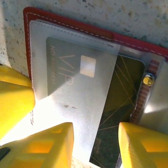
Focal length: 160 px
sideways and up-down fingertip shift to the snap stud near 148,80:
right by 2 centimeters; up by 4 centimeters
